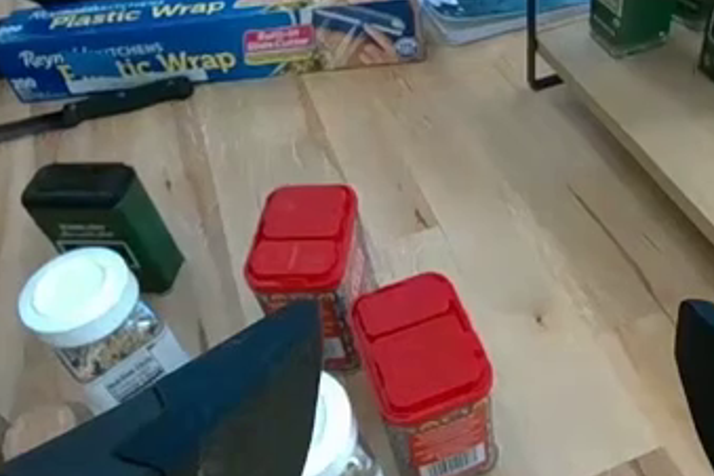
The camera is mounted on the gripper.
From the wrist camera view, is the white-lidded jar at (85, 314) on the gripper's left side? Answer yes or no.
Yes
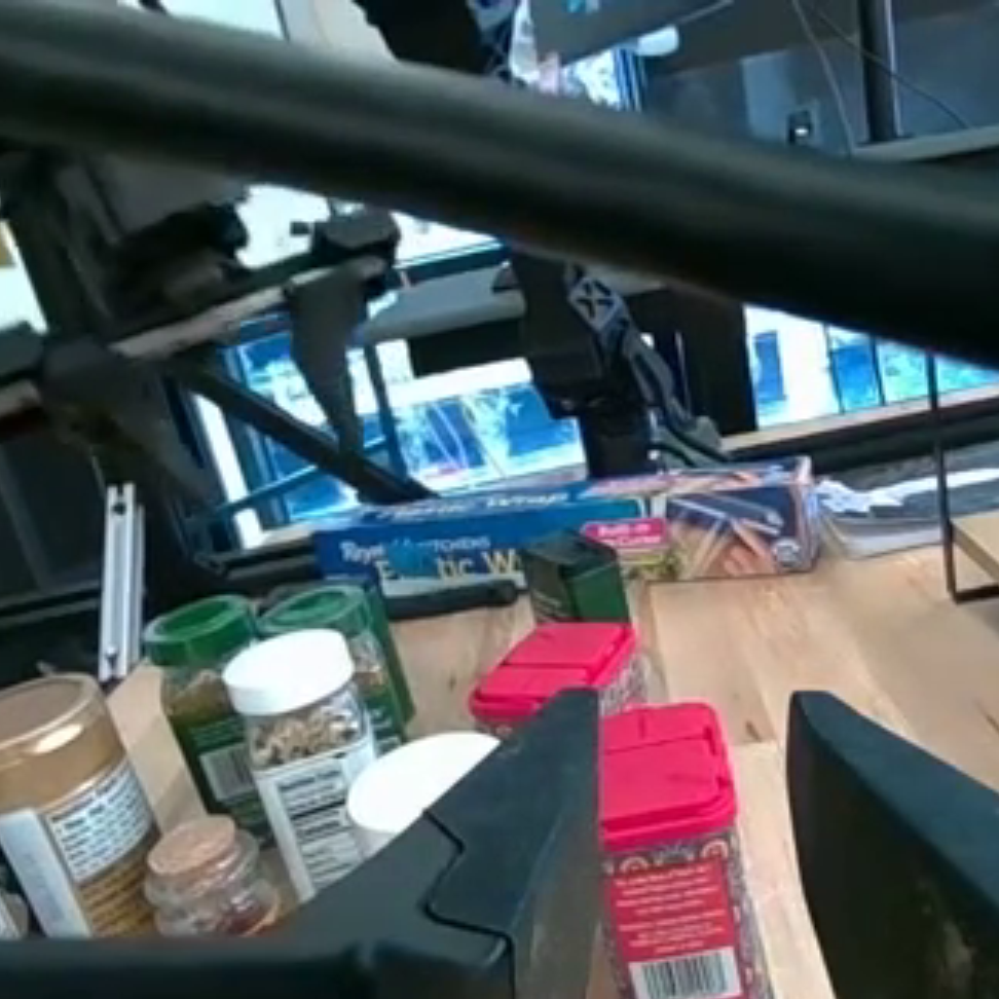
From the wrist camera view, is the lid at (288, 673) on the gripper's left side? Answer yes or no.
Yes
